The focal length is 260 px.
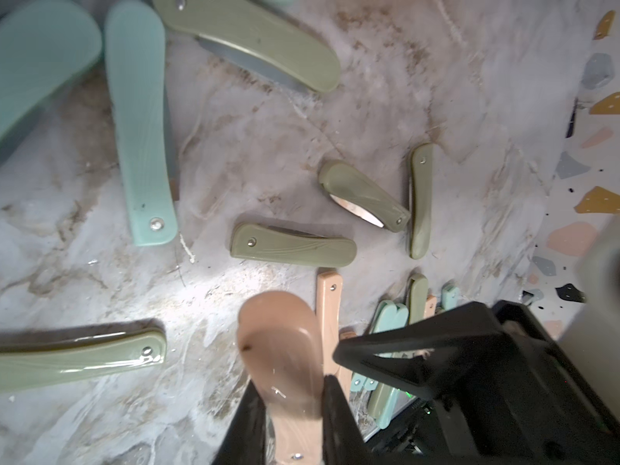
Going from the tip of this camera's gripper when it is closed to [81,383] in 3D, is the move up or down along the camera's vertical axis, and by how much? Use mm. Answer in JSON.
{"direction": "down", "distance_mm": 26}

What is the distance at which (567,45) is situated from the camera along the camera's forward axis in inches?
12.00

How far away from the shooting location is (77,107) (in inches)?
4.19

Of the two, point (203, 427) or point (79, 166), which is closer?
point (79, 166)

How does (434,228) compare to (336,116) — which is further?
(434,228)

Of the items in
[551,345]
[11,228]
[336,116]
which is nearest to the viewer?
[11,228]

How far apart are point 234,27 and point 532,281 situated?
2.002 feet

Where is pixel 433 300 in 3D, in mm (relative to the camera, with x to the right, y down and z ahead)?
(138, 72, 300)

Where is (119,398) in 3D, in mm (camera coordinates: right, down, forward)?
(-117, 95, 150)

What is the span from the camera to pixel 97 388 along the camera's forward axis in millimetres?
142

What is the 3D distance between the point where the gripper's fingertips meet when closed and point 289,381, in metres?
0.025

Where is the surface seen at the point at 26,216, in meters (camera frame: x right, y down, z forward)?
(-0.124, -0.007, 0.107)

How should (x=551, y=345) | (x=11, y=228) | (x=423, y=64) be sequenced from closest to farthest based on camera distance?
(x=11, y=228), (x=551, y=345), (x=423, y=64)

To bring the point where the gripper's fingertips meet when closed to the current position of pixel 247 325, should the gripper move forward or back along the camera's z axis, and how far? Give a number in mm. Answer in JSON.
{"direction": "back", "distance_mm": 33}

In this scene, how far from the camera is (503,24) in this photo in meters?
0.238

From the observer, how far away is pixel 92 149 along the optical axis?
4.44 inches

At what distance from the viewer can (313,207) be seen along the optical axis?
7.34 inches

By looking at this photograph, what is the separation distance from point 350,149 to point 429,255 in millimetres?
158

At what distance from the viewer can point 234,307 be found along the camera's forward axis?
176 mm

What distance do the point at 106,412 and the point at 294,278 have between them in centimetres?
14.0

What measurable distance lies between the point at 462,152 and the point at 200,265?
255mm

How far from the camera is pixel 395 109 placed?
20.1cm

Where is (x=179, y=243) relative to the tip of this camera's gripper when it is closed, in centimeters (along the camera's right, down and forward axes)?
(-6.9, -4.8, 5.1)

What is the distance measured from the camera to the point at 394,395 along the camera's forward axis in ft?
1.036

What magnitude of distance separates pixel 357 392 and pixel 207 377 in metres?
0.183

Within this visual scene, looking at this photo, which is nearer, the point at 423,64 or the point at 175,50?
the point at 175,50

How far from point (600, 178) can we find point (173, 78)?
54.4cm
